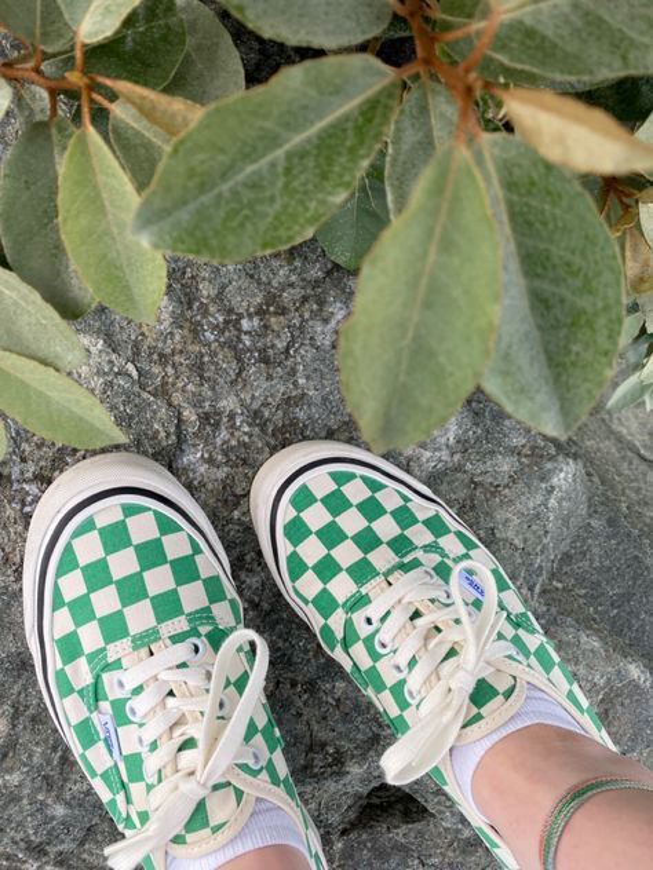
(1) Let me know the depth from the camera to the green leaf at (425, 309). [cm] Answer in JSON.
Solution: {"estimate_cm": 30.1}
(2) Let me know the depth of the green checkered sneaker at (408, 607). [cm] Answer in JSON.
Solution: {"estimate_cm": 54.7}
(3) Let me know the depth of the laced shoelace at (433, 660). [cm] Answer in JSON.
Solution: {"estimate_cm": 53.5}
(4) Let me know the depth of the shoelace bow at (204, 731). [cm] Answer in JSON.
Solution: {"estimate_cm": 49.6}
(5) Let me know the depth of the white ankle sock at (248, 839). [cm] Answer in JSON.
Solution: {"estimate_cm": 51.1}
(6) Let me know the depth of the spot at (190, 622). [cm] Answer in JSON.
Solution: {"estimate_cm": 53.9}
